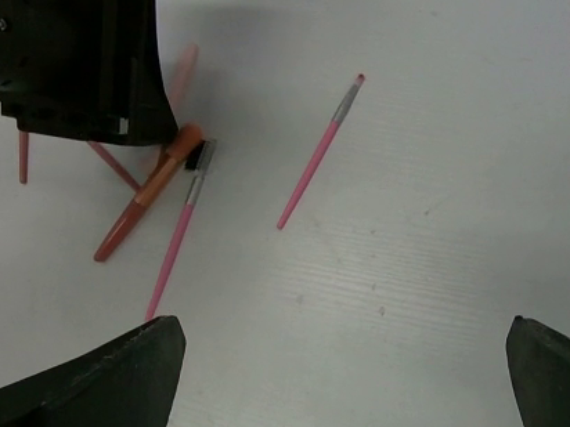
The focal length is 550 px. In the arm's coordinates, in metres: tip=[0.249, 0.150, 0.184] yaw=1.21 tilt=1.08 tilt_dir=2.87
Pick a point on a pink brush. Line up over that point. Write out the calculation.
Pink brush: pixel (343, 108)
Going straight down, the gripper lands at: (403, 352)
Error right in the picture ≈ -0.034 m
Error up in the picture ≈ 0.161 m
Picture right, in the arm's axes = (cos(yaw), sin(yaw)) = (cos(1.21), sin(1.21)) = (0.353, 0.936)
Picture up, in the arm's axes = (-sin(yaw), cos(yaw)) = (-0.936, 0.353)
Move = error right · picture right + error up · picture up = -0.034 · (0.353, 0.936) + 0.161 · (-0.936, 0.353) = (-0.163, 0.025) m
Goal = tip + move = (0.249, 0.150) + (-0.163, 0.025) = (0.086, 0.175) m
Distance to move = √((-0.163)² + 0.025²) = 0.165 m
Lined up already (within 0.02 m)? 0.165 ≥ 0.02, so no
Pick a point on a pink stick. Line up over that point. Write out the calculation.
Pink stick: pixel (169, 261)
Going straight down, the gripper lands at: (403, 352)
Error right in the picture ≈ -0.156 m
Error up in the picture ≈ 0.062 m
Picture right, in the arm's axes = (cos(yaw), sin(yaw)) = (cos(1.21), sin(1.21)) = (0.353, 0.936)
Picture up, in the arm's axes = (-sin(yaw), cos(yaw)) = (-0.936, 0.353)
Move = error right · picture right + error up · picture up = -0.156 · (0.353, 0.936) + 0.062 · (-0.936, 0.353) = (-0.113, -0.124) m
Goal = tip + move = (0.249, 0.150) + (-0.113, -0.124) = (0.136, 0.026) m
Distance to move = √((-0.113)² + (-0.124)²) = 0.168 m
Lined up already (within 0.02 m)? 0.168 ≥ 0.02, so no
